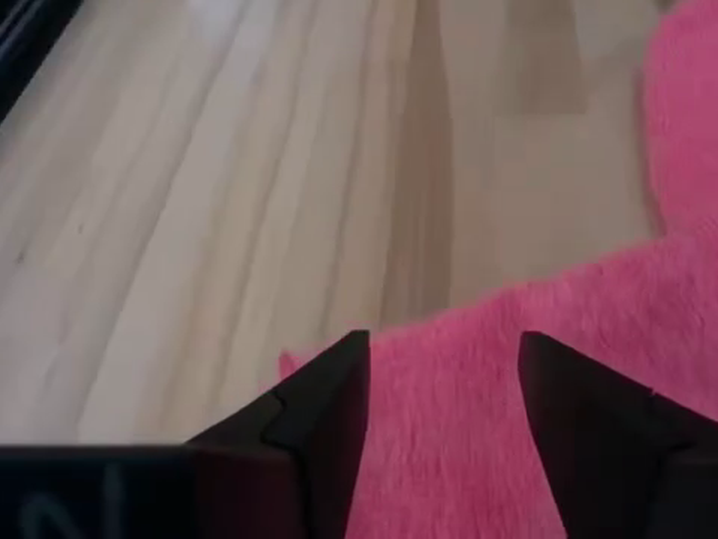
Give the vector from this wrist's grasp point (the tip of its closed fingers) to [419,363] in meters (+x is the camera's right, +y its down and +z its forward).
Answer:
(-0.001, 0.011, 0.052)

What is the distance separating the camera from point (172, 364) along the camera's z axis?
8.04 inches

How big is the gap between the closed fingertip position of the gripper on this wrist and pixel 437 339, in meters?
0.056

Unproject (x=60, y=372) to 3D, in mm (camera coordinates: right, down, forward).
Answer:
(-123, 43, 213)

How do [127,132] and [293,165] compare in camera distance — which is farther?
[127,132]

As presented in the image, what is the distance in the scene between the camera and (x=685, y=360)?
0.139 metres

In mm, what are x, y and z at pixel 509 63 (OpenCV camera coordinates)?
(81, -111, 255)

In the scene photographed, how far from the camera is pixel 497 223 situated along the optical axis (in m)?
0.207

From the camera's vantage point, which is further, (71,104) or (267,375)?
(71,104)

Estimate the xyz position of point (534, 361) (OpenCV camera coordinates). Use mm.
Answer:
(35, 18, 92)

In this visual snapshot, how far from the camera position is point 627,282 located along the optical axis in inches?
6.12

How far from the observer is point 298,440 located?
61mm

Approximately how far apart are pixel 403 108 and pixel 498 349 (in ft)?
0.488

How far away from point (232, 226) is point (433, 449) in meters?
0.143

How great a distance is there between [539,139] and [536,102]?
26 mm

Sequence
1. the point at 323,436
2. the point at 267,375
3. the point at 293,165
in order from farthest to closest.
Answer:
the point at 293,165, the point at 267,375, the point at 323,436

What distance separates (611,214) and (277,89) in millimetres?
192

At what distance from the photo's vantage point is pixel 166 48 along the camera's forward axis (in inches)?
12.67

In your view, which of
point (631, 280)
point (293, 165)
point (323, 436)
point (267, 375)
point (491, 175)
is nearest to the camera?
point (323, 436)

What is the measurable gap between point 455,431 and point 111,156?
0.780ft

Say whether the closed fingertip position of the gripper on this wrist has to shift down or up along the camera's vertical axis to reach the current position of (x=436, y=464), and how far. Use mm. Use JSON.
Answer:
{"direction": "down", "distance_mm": 38}

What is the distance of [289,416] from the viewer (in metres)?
0.067

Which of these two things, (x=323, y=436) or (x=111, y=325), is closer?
(x=323, y=436)

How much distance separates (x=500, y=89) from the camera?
246 millimetres

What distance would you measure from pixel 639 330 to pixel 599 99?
0.136 meters

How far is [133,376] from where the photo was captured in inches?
8.08

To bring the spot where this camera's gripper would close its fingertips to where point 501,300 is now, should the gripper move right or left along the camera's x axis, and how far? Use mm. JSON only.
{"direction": "right", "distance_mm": 28}
